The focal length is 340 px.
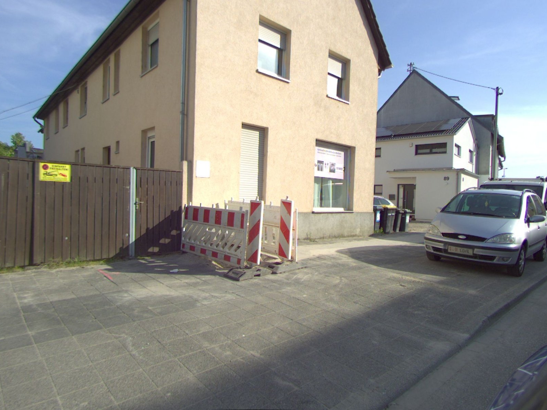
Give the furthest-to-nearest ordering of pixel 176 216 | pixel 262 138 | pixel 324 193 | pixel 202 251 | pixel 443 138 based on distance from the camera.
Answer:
pixel 443 138, pixel 324 193, pixel 262 138, pixel 176 216, pixel 202 251

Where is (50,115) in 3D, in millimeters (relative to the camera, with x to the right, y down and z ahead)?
(-13572, -5251, 19952)

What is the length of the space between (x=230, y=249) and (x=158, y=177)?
2122mm

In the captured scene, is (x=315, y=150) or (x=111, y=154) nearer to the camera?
(x=315, y=150)

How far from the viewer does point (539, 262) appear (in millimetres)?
8412

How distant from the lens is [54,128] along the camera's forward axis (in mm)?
19199

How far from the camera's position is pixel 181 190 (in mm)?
7227

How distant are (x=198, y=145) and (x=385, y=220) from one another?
8.63 metres

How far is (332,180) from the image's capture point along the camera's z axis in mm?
11182

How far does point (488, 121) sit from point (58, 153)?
107 ft

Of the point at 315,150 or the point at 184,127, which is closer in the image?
the point at 184,127

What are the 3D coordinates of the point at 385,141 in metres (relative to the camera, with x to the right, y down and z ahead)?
(7.91, -4.31, 24.47)

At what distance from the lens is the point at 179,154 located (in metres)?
7.60

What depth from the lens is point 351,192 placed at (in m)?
11.6

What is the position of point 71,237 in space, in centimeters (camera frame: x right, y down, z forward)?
(-354, 55, 579)

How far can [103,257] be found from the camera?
6.15m

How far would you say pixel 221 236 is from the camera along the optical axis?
782 centimetres

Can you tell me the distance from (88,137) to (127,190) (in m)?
8.98

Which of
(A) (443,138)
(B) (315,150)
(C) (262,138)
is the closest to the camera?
(C) (262,138)

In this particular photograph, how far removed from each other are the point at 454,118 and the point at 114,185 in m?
25.0

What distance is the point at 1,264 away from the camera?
16.7 feet

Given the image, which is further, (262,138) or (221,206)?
(262,138)

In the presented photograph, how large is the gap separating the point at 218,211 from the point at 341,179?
254 inches
